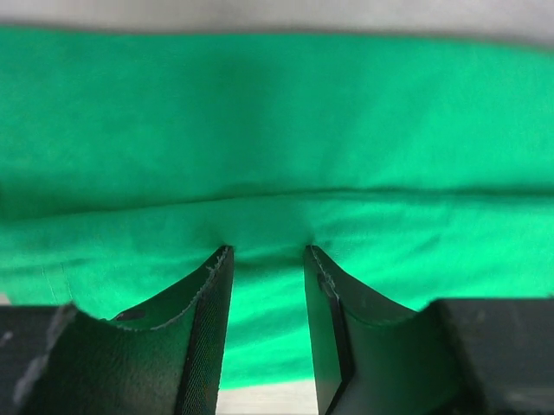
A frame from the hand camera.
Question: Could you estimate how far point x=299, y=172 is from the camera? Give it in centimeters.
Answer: About 13.3 centimeters

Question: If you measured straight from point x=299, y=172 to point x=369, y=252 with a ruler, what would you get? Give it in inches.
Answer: About 2.1 inches

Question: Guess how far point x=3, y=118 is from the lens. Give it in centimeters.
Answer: About 10.4 centimeters

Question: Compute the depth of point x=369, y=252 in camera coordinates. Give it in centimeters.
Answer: About 15.6 centimeters

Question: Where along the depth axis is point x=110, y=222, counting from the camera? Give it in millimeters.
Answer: About 131 millimeters

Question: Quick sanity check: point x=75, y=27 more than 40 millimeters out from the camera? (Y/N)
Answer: Y

